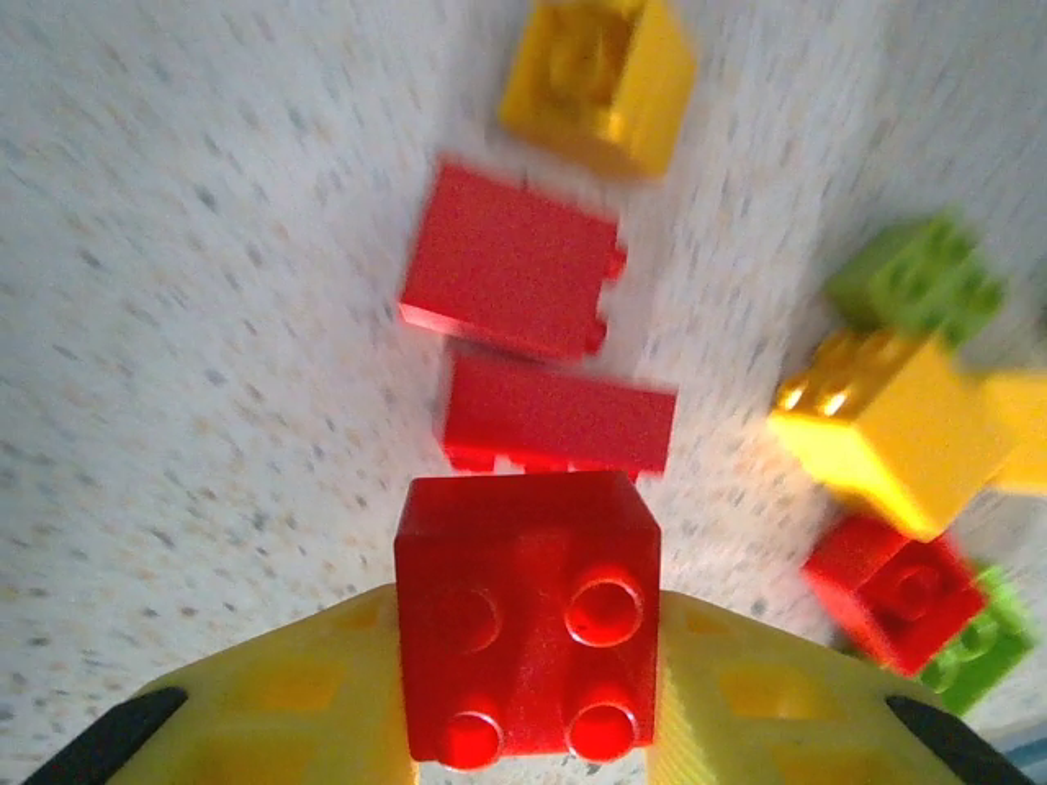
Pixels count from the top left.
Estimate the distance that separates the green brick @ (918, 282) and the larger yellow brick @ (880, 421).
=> About 1.7 in, straight-line.
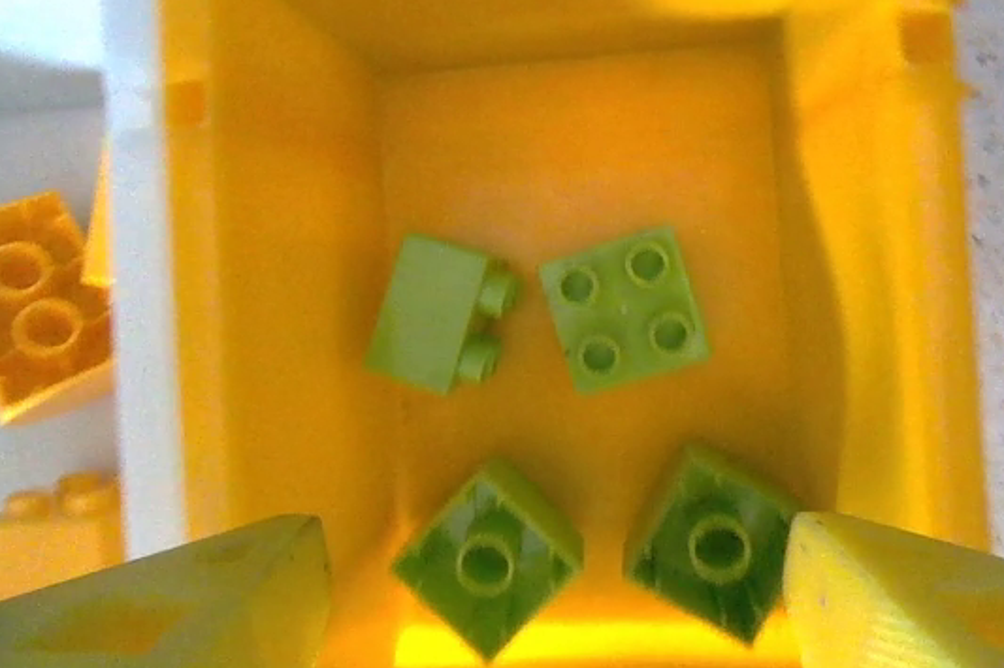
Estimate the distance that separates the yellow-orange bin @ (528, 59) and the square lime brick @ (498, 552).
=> About 4.6 in, straight-line.
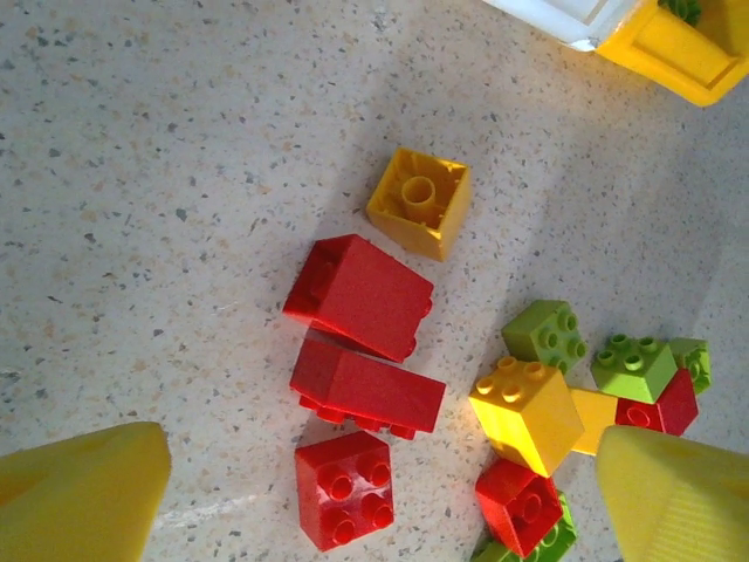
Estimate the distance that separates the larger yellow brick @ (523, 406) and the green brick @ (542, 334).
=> About 1.5 in, straight-line.
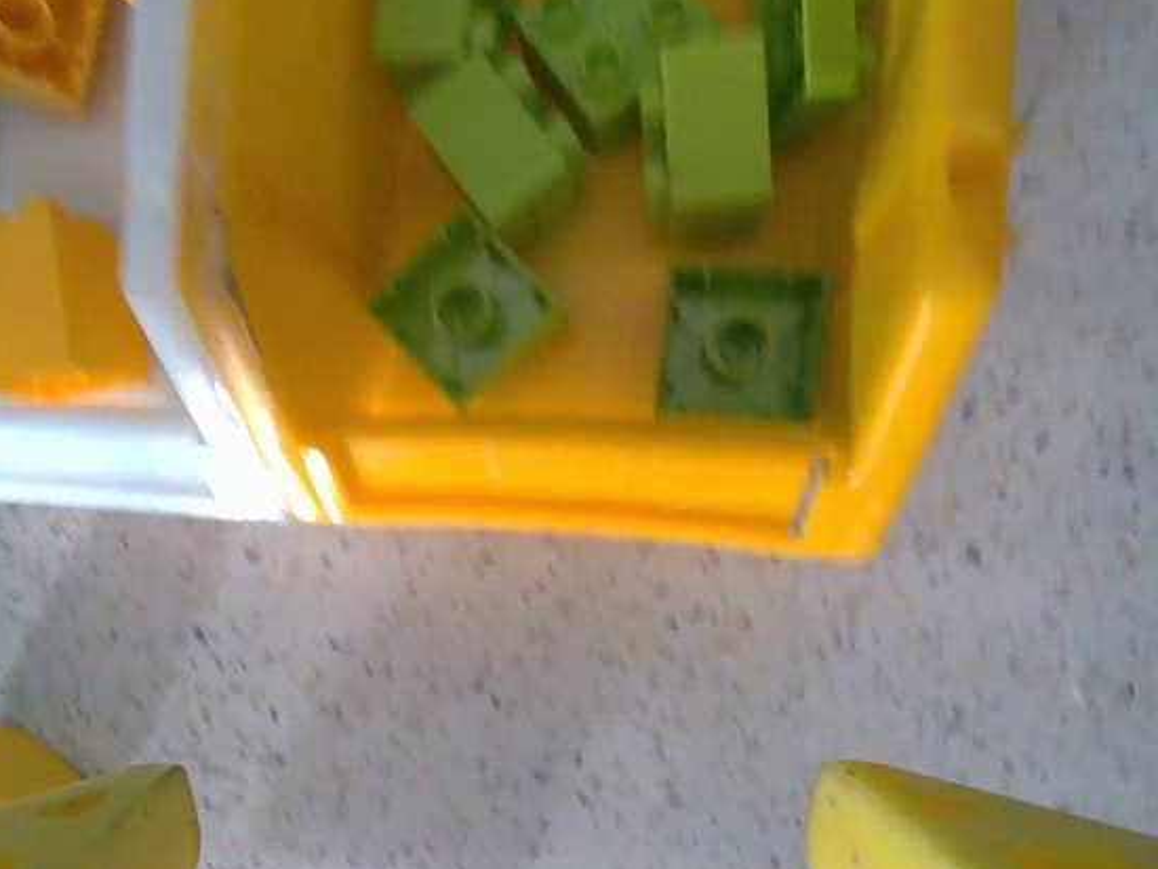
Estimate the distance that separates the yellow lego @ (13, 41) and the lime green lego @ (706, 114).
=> About 6.5 in, straight-line.
